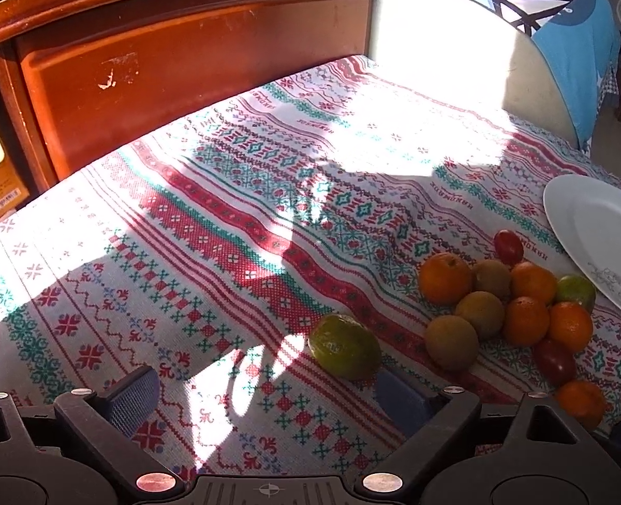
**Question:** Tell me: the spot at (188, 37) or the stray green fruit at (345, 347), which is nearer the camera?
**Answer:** the stray green fruit at (345, 347)

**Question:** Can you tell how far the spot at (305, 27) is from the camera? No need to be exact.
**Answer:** about 0.39 meters

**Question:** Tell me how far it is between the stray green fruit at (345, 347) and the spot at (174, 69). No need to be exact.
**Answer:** about 0.28 meters

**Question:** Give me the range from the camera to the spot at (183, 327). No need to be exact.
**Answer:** about 0.19 meters

